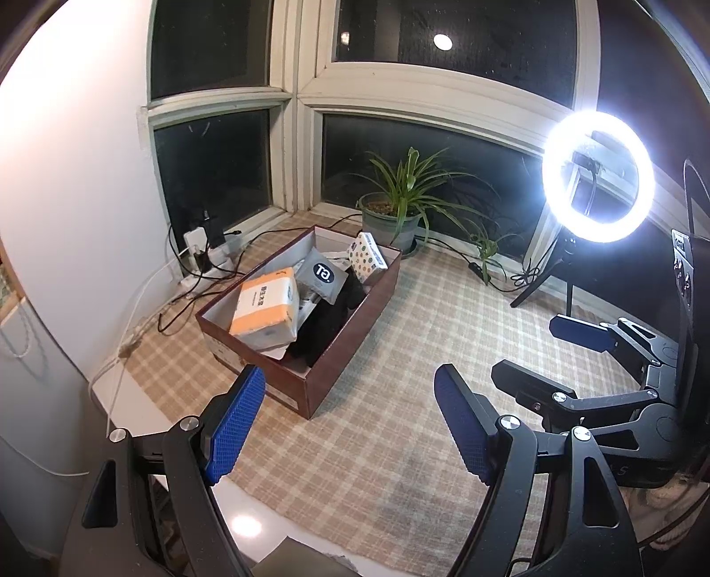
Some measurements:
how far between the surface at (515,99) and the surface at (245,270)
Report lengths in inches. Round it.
28 inches
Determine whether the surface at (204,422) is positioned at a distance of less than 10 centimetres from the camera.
Yes
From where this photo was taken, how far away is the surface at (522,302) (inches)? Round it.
22 inches
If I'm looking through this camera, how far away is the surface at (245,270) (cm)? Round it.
58 centimetres
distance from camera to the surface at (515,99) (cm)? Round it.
38 centimetres
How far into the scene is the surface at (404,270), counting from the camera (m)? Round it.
0.62 metres
